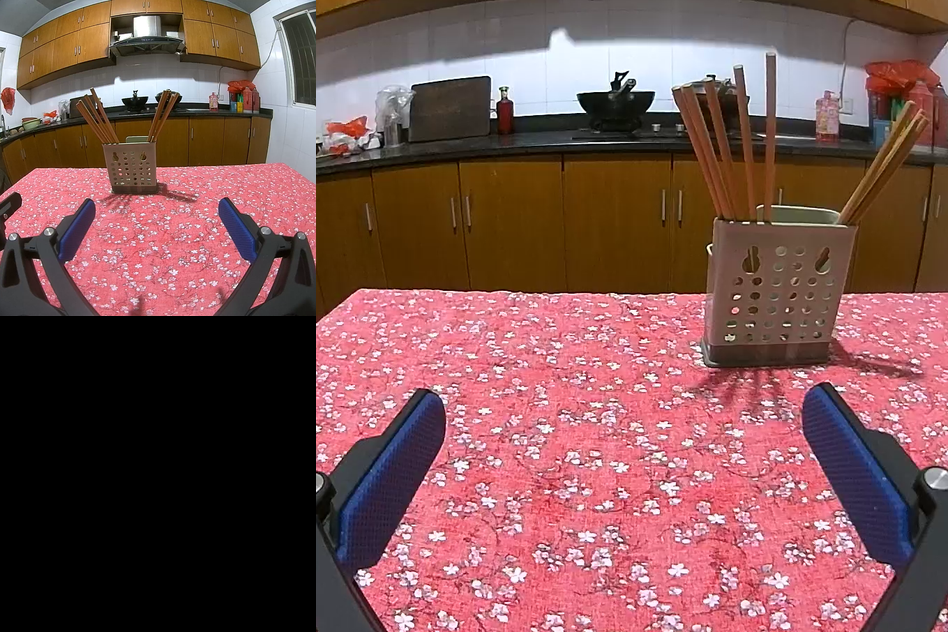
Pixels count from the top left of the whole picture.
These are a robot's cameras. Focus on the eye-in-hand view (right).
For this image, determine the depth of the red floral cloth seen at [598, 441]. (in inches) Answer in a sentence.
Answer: The camera sees the red floral cloth seen at [598, 441] at a depth of 12.5 in.
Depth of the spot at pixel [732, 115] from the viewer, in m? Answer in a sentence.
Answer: Measured from the camera, the spot at pixel [732, 115] is 1.583 m away.
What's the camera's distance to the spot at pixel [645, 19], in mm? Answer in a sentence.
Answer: The distance between the lens and the spot at pixel [645, 19] is 1660 mm.
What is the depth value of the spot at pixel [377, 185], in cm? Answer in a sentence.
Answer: In camera coordinates, the spot at pixel [377, 185] has a depth of 137.7 cm.
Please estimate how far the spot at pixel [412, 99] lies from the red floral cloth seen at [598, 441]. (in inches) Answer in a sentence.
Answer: The spot at pixel [412, 99] and the red floral cloth seen at [598, 441] sit about 80.5 in from each other.
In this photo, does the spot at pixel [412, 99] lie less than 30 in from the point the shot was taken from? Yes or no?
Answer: no
